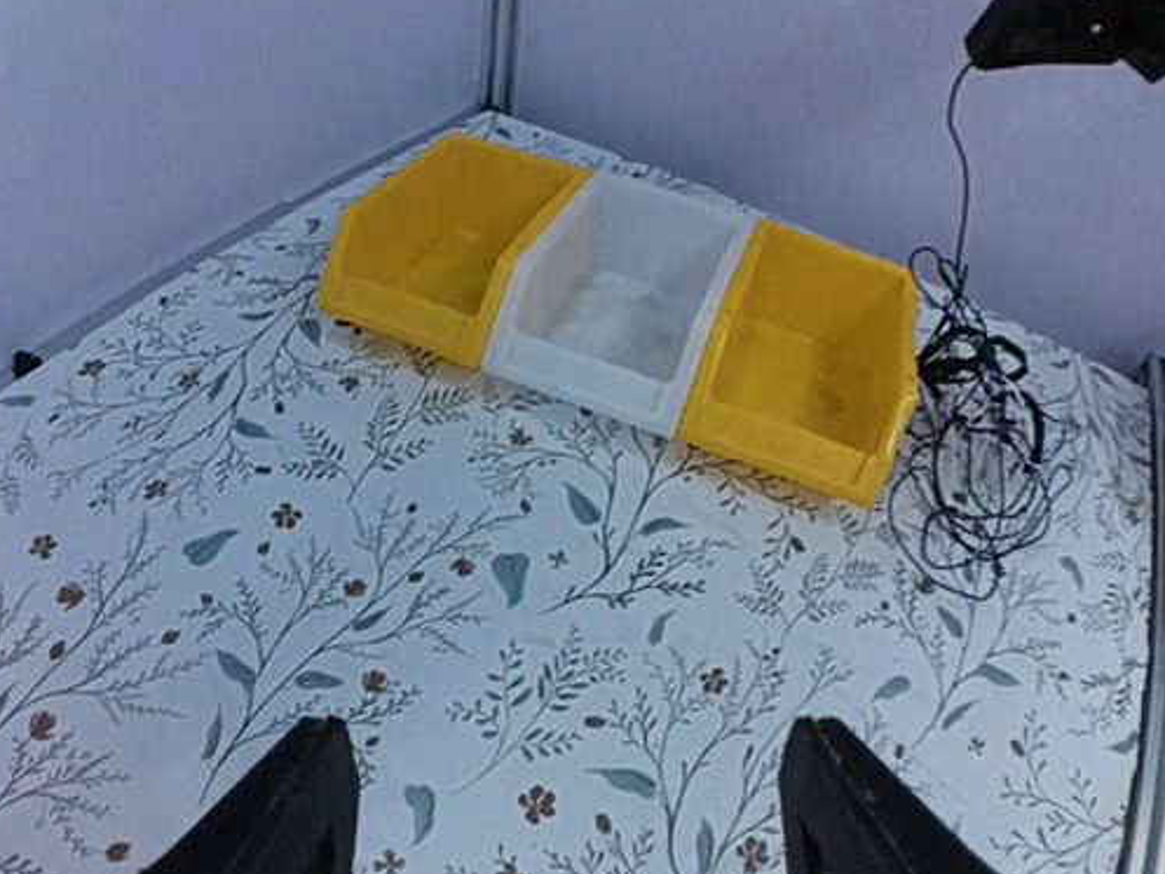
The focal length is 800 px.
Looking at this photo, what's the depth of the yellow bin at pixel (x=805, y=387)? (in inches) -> ~20.6 inches
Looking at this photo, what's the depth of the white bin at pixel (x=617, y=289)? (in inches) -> ~23.1 inches
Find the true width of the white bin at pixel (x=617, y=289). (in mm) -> ~117 millimeters
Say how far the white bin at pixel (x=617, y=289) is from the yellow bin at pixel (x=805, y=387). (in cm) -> ~15.5 centimeters
